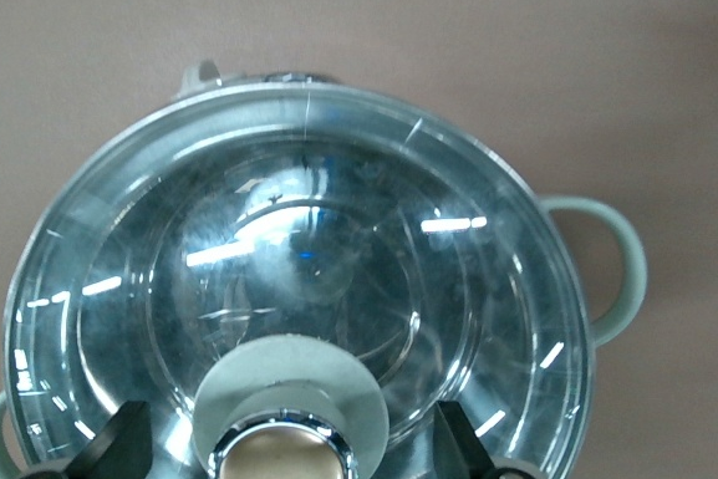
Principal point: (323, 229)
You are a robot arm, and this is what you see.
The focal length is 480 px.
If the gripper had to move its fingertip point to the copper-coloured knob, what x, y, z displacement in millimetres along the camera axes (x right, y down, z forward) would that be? (-1, 9, -24)
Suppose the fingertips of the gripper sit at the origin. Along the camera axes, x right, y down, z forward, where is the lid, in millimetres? (-1, -53, 47)
